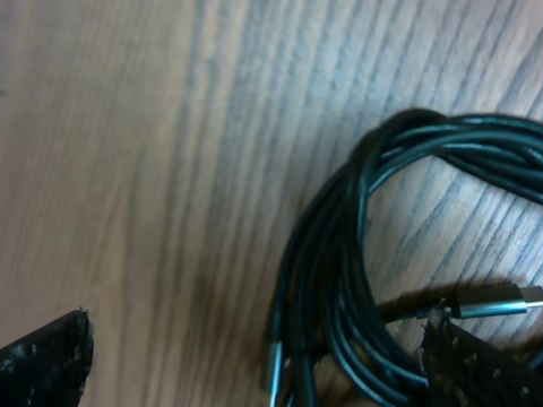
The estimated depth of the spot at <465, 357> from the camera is 7.8cm.
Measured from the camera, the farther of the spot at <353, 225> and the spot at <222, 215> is the spot at <222, 215>.
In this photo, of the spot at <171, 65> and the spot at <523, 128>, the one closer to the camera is the spot at <523, 128>.
